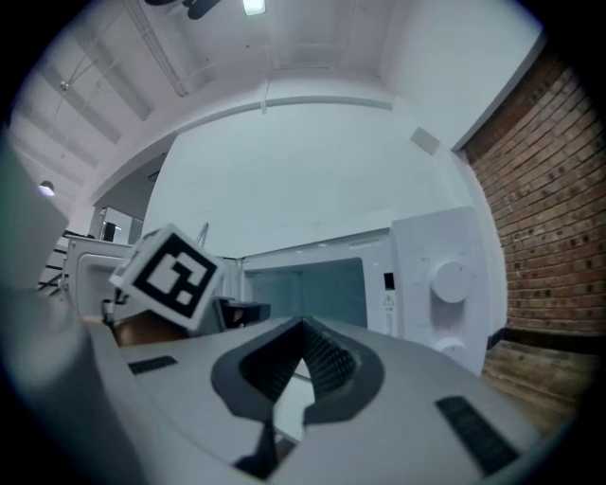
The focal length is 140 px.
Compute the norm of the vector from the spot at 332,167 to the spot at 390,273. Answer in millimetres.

Approx. 831mm

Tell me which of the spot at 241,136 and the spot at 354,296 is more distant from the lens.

The spot at 241,136

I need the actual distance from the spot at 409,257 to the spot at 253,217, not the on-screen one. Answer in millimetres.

Approx. 756mm

